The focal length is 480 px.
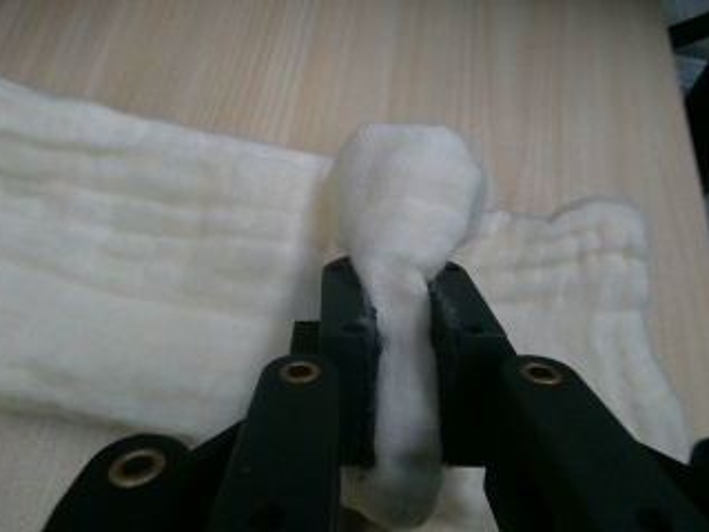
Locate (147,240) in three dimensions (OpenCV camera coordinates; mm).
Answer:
(-52, -6, 120)

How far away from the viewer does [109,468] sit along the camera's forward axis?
55 mm

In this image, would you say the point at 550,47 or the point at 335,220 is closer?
the point at 335,220

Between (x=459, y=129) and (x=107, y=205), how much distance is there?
104 millimetres

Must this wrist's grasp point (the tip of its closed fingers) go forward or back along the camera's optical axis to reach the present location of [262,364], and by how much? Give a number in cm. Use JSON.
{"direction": "back", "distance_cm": 2.0}

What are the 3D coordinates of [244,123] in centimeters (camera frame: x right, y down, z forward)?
(-3.2, -4.1, 13.9)

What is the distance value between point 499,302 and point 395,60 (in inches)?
3.73

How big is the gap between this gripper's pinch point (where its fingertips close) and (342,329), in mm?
36

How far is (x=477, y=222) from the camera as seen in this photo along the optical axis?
0.368 ft

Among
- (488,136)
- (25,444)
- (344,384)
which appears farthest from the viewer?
(488,136)

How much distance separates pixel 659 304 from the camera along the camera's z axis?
5.44 inches

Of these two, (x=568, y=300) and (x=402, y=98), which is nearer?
(x=568, y=300)

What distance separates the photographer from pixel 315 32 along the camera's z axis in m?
0.157

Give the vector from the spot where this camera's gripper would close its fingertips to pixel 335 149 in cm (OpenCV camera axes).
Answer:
(-1.4, -4.1, 2.7)

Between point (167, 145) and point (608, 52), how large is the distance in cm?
15.9

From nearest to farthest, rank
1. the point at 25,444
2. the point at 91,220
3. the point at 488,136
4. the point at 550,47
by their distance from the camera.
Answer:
the point at 25,444 < the point at 91,220 < the point at 488,136 < the point at 550,47

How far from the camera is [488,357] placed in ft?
0.246

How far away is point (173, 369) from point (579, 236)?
0.329 feet

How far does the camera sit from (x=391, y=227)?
98mm

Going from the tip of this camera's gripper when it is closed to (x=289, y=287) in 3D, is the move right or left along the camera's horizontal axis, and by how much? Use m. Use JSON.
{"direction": "left", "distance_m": 0.021}

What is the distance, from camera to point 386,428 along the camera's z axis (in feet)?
0.273

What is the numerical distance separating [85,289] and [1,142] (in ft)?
0.160

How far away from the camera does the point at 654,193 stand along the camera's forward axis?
154 mm

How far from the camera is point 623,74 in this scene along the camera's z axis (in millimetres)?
174

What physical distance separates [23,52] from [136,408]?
0.359 ft

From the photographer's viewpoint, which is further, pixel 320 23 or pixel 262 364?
pixel 320 23

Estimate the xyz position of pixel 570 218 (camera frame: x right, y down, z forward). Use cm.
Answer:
(5.8, -1.3, 13.0)
